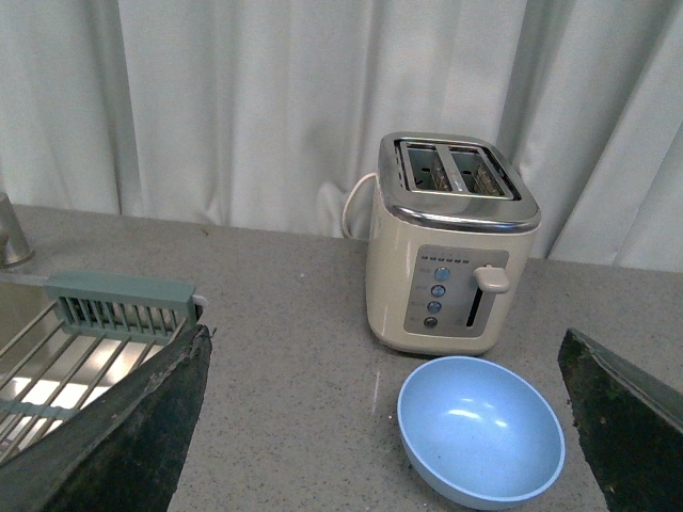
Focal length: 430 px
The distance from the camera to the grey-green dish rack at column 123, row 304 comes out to 50.4 centimetres.
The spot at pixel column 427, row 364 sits 39.6 centimetres from the camera.
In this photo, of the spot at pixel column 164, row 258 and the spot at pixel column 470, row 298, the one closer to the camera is the spot at pixel column 470, row 298.
